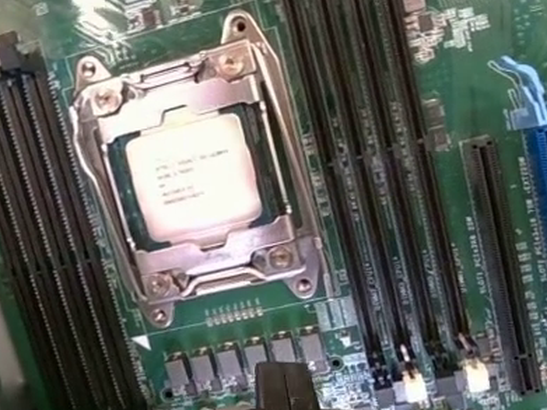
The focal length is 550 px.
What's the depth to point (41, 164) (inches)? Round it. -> From where the picture was taken, point (41, 164) is about 8 in away.
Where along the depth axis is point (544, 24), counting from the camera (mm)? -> Point (544, 24) has a depth from the camera of 184 mm.
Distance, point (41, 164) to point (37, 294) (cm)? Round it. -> As the crow flies, point (41, 164) to point (37, 294) is 5 cm.
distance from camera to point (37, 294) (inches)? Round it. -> The distance between the lens and point (37, 294) is 8 in.
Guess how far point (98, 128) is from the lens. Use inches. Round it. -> Along the camera's viewing axis, point (98, 128) is 8 in out.
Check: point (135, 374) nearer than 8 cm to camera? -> nope
